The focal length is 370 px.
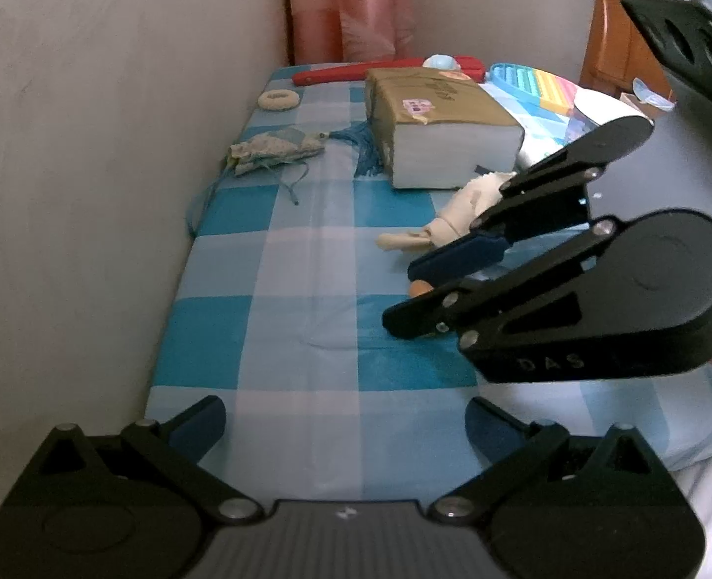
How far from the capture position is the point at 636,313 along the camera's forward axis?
64 millimetres

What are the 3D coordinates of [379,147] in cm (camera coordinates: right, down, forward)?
(1.8, -11.1, 27.1)

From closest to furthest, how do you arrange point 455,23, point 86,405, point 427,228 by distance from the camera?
point 86,405, point 427,228, point 455,23

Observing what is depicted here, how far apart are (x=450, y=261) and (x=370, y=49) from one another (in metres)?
0.52

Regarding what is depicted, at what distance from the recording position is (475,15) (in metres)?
0.89

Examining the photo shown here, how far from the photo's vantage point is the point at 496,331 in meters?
0.10

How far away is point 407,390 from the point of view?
0.16 meters

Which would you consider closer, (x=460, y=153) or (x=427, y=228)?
(x=427, y=228)

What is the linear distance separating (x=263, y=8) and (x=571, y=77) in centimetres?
116.8

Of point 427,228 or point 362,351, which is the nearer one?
point 362,351

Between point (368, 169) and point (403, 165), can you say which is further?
point (368, 169)

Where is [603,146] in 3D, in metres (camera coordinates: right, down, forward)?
(0.104, -0.061, 0.121)

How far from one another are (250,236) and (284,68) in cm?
39.0

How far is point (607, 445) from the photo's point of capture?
6.9cm

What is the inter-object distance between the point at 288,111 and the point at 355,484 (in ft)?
1.17

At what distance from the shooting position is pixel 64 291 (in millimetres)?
105

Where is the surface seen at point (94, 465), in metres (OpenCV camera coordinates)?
(-0.058, 0.038, 0.060)

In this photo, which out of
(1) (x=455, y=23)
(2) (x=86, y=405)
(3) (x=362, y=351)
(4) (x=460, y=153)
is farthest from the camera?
(1) (x=455, y=23)

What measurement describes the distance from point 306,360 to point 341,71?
1.333 ft

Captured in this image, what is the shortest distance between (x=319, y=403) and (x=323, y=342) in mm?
31

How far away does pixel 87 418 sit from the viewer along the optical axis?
0.364 feet

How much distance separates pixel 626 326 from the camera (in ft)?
0.21

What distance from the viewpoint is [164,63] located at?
0.17 m
